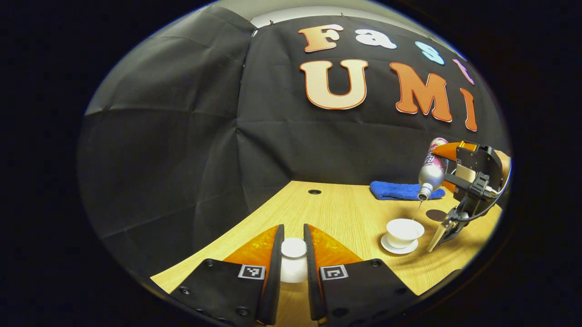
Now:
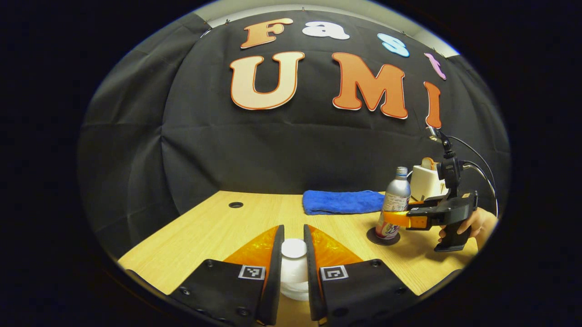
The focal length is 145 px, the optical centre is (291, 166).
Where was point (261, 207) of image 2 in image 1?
[337, 193]
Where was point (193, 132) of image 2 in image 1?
[271, 126]
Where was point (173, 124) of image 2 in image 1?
[249, 117]
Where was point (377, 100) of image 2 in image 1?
[429, 105]
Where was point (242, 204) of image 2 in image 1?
[319, 191]
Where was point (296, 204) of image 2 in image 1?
[366, 192]
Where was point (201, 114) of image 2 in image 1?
[278, 110]
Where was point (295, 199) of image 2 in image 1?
[363, 188]
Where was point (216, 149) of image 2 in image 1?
[295, 142]
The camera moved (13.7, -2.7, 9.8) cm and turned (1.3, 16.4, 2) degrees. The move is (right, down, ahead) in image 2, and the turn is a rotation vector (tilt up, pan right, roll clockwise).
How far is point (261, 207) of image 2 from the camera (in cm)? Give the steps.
Same point in image 1: (337, 193)
Lens distortion: too large to triangulate
Estimated depth ≈ 48.5 cm
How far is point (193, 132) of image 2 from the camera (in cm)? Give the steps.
Same point in image 1: (271, 126)
Lens distortion: too large to triangulate
Estimated depth ≈ 50.5 cm
